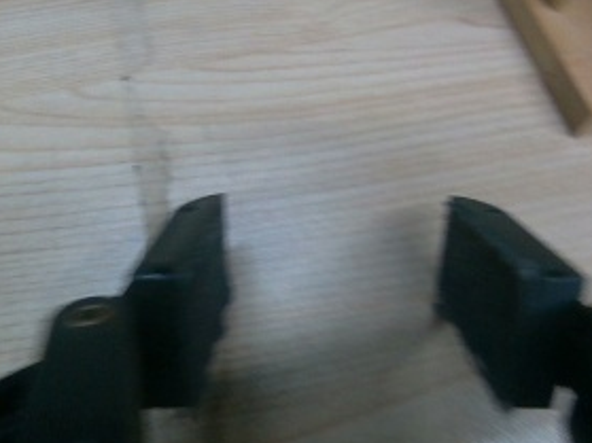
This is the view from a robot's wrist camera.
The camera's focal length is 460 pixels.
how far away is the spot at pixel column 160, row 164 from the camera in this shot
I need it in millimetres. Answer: 120 mm
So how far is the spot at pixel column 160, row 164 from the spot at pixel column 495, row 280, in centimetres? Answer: 8.5 cm
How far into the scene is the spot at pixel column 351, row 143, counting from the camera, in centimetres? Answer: 12.3 cm
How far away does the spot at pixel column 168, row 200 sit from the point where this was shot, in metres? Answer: 0.116 m
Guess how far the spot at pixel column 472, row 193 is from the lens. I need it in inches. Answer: 4.6 in
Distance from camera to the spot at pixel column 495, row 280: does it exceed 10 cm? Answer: No
